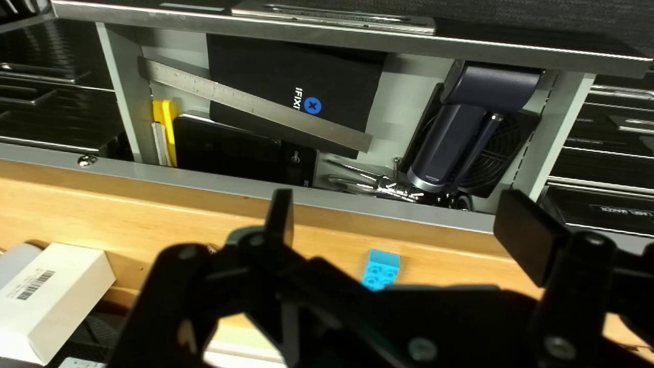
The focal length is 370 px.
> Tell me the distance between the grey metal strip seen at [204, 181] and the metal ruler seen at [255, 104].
About 0.112 m, straight-line.
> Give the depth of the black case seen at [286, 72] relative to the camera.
Maybe 0.428 m.
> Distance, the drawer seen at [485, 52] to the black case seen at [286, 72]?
Straight line: 0.210 m.
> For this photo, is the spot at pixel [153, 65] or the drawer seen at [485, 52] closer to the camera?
The drawer seen at [485, 52] is closest.
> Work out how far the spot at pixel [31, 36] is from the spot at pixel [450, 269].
approx 0.990 m
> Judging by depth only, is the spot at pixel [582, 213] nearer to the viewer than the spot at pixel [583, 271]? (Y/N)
N
